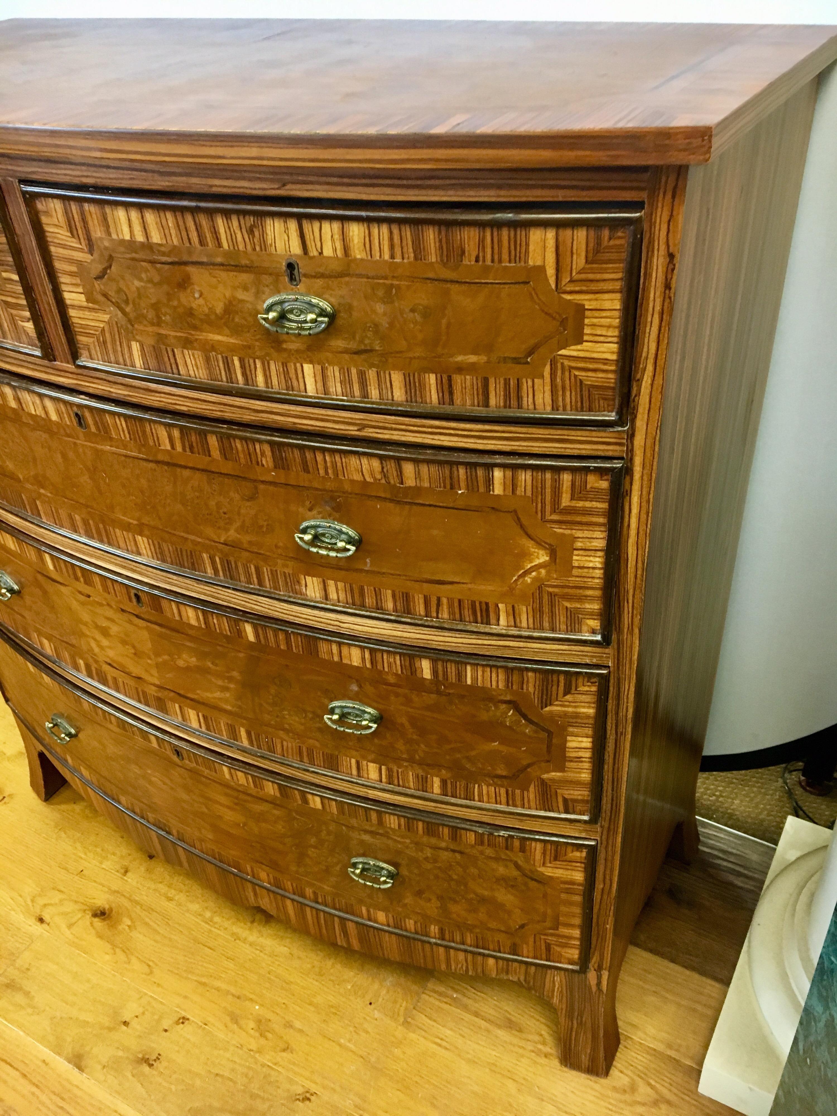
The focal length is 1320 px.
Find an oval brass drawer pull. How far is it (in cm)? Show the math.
Pixel: (297, 315)
Opposite edges: (259, 315), (334, 315)
Size in pixels = 334 - 259 = 75 px
Physical size: about 6.3 cm
Distance from the camera = focal length * physical size / size in pixels = 1320 * 6.3 / 75 = 110.9 cm
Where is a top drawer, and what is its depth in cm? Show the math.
Pixel: (354, 303)
Opposite edges: (55, 271), (631, 325)
Size in pixels = sqrt((631 - 55)^2 + (325 - 271)^2) = 579 px
Physical size: about 47.7 cm
Distance from the camera = focal length * physical size / size in pixels = 1320 * 47.7 / 579 = 108.7 cm
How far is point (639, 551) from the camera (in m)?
1.12
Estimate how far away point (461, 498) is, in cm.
114.3
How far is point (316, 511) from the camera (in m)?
1.21
